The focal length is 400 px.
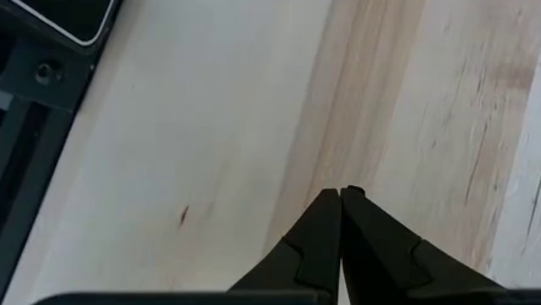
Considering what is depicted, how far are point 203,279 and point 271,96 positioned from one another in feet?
0.21

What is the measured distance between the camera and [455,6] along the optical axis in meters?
0.13

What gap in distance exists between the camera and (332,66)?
0.439 ft

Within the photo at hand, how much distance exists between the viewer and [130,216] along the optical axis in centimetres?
13.3

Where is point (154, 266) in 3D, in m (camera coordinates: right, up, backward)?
(-0.036, -0.036, -0.131)

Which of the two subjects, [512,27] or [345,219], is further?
[512,27]

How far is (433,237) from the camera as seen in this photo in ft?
0.42

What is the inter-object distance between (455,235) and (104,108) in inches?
4.84

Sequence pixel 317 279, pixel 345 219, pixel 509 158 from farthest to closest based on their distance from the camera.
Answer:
pixel 509 158, pixel 345 219, pixel 317 279

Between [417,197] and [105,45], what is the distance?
11.5 centimetres

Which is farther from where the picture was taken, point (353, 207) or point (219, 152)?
point (219, 152)

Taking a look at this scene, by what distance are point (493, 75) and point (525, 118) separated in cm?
1.8

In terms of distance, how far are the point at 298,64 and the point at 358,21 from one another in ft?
0.09

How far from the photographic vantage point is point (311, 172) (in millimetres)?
131

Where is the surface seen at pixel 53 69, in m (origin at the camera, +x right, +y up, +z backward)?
(-0.068, 0.026, -0.133)

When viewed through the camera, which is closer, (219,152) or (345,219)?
(345,219)

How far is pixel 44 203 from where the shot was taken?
0.440 feet

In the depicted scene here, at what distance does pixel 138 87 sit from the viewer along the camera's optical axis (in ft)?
0.45

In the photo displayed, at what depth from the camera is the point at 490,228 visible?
0.13 metres

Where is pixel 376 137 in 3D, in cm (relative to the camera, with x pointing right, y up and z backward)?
(3.6, 0.5, -13.1)

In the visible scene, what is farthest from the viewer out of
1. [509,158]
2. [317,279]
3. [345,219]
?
[509,158]

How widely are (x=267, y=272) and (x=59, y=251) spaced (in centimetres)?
9.5

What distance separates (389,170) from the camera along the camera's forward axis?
0.13 meters
